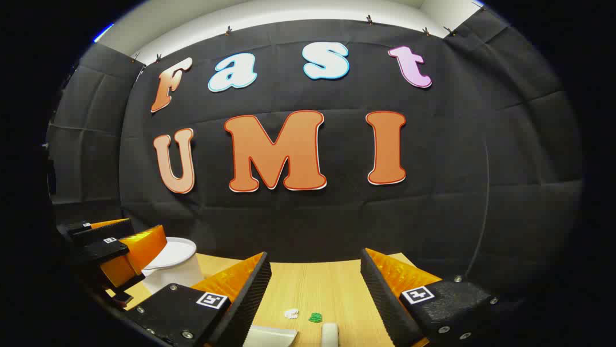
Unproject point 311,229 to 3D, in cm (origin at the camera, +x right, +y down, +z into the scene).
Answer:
(1.4, 23.2, 67.0)

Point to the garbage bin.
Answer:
(173, 263)

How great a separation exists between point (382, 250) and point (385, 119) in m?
0.587

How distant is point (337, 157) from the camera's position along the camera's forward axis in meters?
0.646

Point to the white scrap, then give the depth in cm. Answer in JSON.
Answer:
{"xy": [291, 313], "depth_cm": 38.0}

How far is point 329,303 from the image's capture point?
42.4 cm

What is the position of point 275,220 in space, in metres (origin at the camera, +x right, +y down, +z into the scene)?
(-0.118, 0.195, 0.668)

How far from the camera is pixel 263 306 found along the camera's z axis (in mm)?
416

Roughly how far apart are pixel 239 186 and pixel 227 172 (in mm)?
82

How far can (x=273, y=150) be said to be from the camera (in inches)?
24.99

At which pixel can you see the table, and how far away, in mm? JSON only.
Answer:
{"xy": [330, 290], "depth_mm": 503}

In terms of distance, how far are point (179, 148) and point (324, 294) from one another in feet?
2.723

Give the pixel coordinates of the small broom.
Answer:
[329, 339]

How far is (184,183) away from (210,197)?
0.134 metres

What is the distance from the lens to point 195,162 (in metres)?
0.661

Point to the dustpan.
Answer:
(265,340)

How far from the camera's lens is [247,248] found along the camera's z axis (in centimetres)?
68.5

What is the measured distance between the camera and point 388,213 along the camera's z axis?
664 millimetres

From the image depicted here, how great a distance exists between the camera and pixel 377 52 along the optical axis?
63.0cm

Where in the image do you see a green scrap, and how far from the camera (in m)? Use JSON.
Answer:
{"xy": [315, 318], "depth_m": 0.355}
